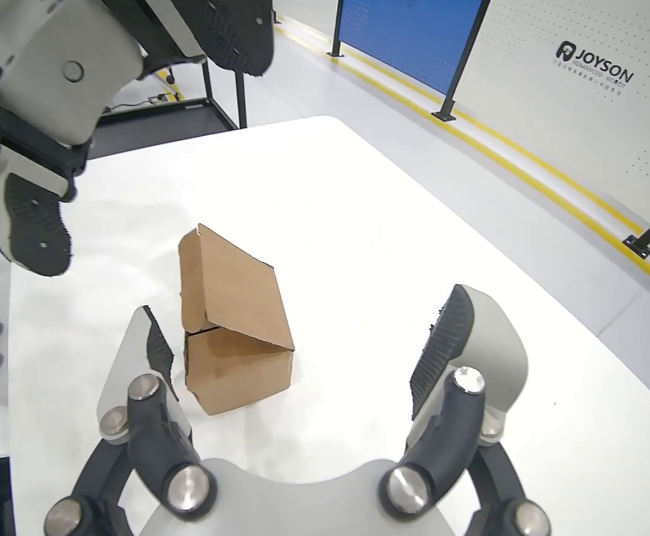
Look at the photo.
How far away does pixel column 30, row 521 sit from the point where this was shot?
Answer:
18.7 cm.
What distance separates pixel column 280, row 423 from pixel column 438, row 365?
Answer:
22.1 cm.
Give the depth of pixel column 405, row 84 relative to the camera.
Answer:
239.2 cm.
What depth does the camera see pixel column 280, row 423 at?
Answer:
26.1 cm.
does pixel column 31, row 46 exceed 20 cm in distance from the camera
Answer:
Nope.
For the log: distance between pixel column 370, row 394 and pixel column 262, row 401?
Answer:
10.3 cm.
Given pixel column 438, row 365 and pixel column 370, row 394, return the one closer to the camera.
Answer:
Pixel column 438, row 365.
